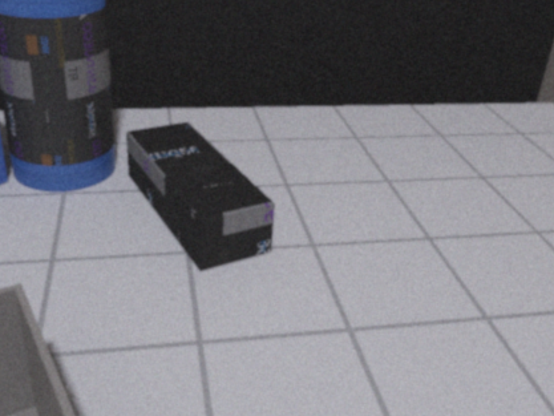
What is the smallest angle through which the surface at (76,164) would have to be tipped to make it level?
89°
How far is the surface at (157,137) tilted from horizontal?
0°
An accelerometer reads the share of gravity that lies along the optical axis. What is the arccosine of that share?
59°
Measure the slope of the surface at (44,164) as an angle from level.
89°
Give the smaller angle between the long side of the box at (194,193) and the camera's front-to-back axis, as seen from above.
32°
